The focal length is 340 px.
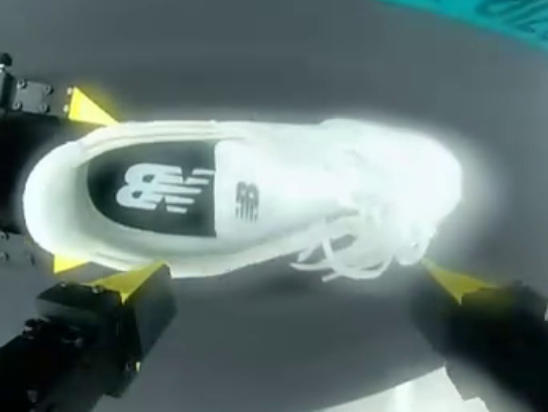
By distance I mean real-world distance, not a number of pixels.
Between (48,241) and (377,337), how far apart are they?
10.92 inches

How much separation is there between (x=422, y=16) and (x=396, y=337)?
0.321m

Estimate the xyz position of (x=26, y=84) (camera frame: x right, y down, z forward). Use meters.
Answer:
(-0.164, -0.069, 0.166)

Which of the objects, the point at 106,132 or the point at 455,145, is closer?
the point at 106,132

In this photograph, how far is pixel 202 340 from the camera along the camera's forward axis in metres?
0.253

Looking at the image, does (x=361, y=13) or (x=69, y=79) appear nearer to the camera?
(x=69, y=79)

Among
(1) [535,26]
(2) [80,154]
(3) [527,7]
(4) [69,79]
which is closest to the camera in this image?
(2) [80,154]

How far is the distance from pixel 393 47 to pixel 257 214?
0.211 metres

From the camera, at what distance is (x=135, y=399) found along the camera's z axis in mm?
244

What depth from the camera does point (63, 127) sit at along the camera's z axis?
8.17 inches

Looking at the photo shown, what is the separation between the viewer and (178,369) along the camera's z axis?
251 millimetres

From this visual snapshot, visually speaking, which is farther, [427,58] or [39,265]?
[427,58]

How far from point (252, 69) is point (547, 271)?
1.568 ft

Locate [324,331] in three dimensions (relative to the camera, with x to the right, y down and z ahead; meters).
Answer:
(0.041, 0.110, 0.278)

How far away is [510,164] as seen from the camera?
32.1 centimetres

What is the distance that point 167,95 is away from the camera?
0.752 feet

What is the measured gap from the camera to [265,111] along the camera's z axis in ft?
0.814

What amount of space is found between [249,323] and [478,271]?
249 mm

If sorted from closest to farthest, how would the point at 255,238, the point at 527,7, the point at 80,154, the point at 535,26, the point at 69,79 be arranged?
the point at 80,154, the point at 255,238, the point at 69,79, the point at 527,7, the point at 535,26

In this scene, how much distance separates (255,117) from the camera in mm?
247

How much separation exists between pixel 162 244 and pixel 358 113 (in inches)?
7.21

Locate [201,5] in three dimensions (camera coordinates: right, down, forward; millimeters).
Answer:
(-60, -153, 227)

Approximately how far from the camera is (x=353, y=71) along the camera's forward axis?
10.33 inches
